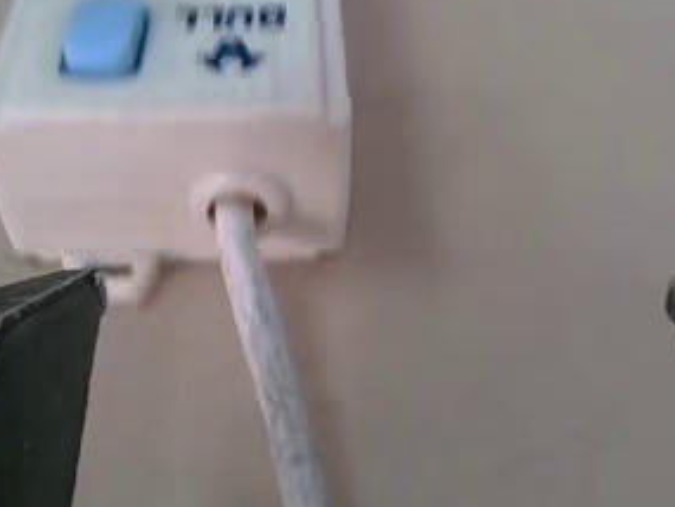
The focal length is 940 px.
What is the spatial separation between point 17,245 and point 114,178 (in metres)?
0.022

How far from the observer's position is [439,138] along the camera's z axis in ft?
0.639

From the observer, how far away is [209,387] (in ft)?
0.507

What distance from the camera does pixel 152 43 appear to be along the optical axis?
0.152 meters

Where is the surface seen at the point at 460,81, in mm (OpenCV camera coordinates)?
(27, -38, 207)

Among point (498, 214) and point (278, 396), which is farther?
point (498, 214)

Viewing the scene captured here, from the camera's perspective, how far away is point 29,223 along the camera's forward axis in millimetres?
153

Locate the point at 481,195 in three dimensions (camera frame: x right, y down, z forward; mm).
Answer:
(28, -12, 185)

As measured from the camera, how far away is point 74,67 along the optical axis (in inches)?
5.72

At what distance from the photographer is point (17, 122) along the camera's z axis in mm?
140

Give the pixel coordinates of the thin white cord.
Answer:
[283,439]

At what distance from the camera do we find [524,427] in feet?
0.493

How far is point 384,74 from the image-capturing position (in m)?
0.208

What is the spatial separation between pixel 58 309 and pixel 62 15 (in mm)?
85

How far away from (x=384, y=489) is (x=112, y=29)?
0.275 feet

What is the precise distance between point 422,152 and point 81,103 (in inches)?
2.99
